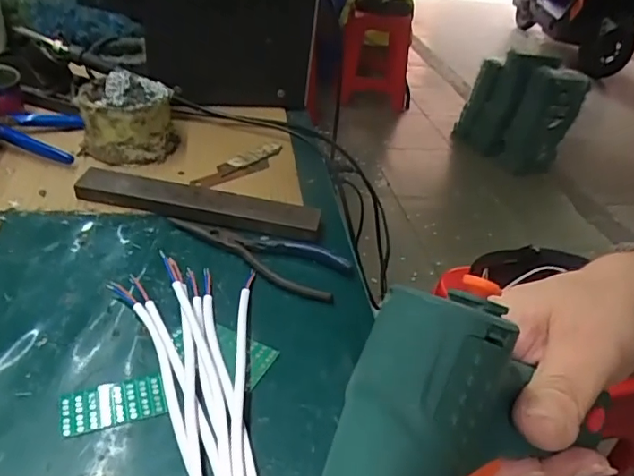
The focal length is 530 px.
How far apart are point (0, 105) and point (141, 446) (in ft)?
1.381

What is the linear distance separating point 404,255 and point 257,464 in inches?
54.45

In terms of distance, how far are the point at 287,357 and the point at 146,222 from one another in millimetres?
188

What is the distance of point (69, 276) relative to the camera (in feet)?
1.278

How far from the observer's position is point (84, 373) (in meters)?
0.319

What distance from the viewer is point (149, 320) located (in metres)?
0.354

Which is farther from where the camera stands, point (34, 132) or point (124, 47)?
point (124, 47)

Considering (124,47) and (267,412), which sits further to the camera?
(124,47)

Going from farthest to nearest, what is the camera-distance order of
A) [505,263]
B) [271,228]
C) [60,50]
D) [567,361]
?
[505,263]
[60,50]
[271,228]
[567,361]

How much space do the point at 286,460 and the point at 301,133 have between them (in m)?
0.388

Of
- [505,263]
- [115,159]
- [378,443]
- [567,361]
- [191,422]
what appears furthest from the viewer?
[505,263]

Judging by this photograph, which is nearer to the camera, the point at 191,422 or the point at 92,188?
the point at 191,422

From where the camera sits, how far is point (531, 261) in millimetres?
929

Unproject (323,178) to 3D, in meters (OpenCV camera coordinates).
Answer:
(0.007, -0.060, 0.533)

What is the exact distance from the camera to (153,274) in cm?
40.1

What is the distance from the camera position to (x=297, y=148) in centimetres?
56.9

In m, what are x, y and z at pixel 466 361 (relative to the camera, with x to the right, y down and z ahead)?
(0.044, 0.036, 0.153)

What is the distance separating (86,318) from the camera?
35.5 cm

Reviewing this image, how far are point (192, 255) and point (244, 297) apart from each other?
7.1 cm

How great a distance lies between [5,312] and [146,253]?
10.4cm

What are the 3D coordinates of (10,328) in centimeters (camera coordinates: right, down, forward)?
(-20.0, 5.9, 34.3)

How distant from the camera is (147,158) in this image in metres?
0.513

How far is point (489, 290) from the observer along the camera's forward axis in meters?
0.178
